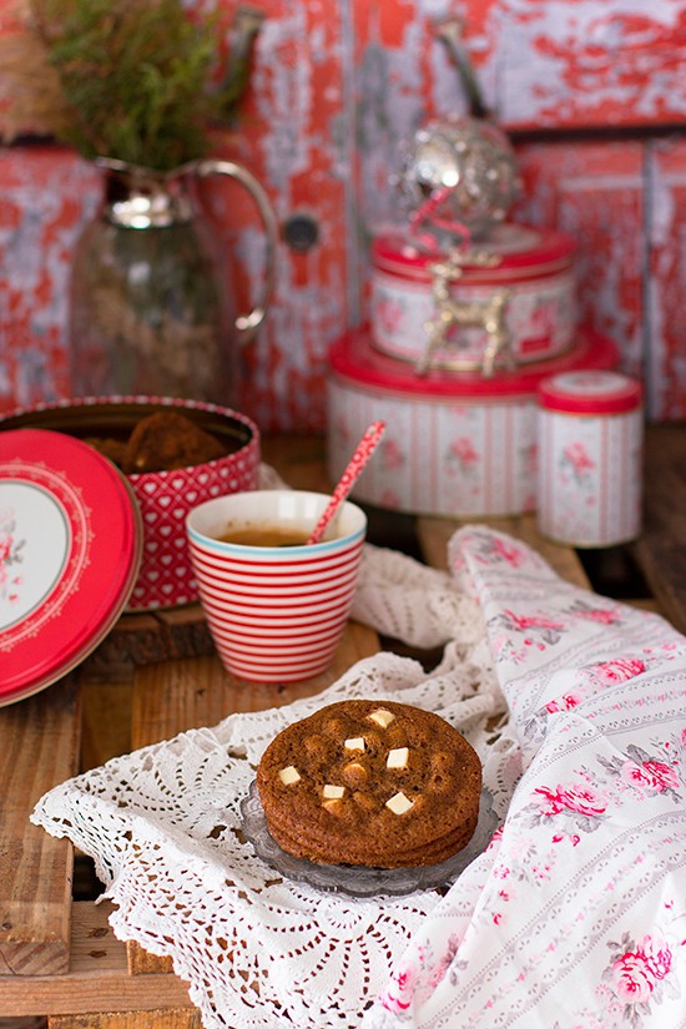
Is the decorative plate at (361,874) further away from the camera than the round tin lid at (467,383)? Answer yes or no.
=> No
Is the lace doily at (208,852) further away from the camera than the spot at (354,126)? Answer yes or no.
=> No
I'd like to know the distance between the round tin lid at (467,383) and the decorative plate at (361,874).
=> 0.530 m
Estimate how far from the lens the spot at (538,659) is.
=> 1.295 m
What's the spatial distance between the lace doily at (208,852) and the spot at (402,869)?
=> 0.104 m
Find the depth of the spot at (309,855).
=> 1.132 m
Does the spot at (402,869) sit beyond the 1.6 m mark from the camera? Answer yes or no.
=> No
